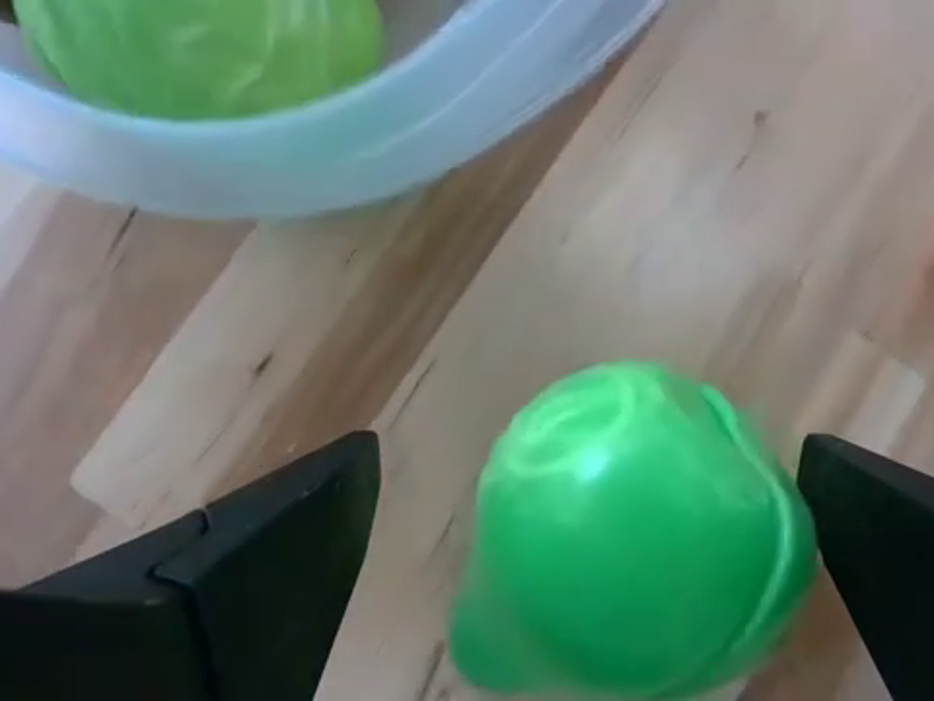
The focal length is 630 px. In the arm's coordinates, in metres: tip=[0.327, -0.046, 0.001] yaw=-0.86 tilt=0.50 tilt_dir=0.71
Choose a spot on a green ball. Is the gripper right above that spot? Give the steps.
Green ball: at (641, 571)
Going straight down, the gripper lands at: (606, 466)
Offset right in the image ≈ 0.002 m
Offset up in the image ≈ -0.013 m
Image right, in the arm's axes = (cos(yaw), sin(yaw)) = (cos(-0.86), sin(-0.86)) = (0.652, -0.758)
Image up, in the arm's axes = (-sin(yaw), cos(yaw)) = (0.758, 0.652)
Move = offset right × image right + offset up × image up = 0.002 × (0.652, -0.758) + (-0.013) × (0.758, 0.652) = (-0.009, -0.010) m
Goal = tip + move = (0.327, -0.046) + (-0.009, -0.010) = (0.318, -0.056) m
Distance to move = √((-0.009)² + (-0.010)²) = 0.013 m
Lined up (within 0.02 m)? 0.013 < 0.02, so yes
